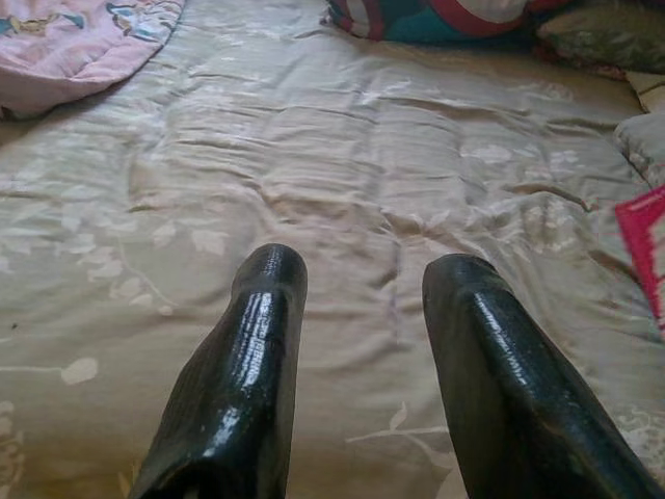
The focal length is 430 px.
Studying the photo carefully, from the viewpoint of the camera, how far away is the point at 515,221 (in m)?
0.489

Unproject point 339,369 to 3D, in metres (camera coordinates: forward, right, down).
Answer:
(0.319, 0.003, 0.091)

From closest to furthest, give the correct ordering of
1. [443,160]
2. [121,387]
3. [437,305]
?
[437,305]
[121,387]
[443,160]

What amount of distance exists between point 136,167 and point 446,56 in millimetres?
689

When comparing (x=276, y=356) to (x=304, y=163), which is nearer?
(x=276, y=356)

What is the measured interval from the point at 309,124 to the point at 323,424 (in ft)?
1.424

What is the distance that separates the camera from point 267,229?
42.4 cm

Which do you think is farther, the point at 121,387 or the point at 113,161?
the point at 113,161

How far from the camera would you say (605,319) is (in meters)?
0.396

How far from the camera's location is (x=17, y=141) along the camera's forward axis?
45.8 cm

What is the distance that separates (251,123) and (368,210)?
22.6 cm

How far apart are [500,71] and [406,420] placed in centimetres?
80.1

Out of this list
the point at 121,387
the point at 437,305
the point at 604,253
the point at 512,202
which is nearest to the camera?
the point at 437,305

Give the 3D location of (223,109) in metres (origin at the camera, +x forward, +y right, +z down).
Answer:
(0.594, -0.158, -0.200)

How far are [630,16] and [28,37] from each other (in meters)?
1.080

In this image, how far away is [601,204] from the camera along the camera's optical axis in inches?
22.47

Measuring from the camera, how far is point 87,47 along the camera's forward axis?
0.614m

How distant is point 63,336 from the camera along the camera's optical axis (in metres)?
0.303

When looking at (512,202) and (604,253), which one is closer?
(604,253)

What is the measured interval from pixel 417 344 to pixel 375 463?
0.328 ft

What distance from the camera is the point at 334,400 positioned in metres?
0.302

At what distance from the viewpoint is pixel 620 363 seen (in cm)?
36.1

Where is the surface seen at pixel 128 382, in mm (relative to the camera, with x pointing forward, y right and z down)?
(287, -142, 91)
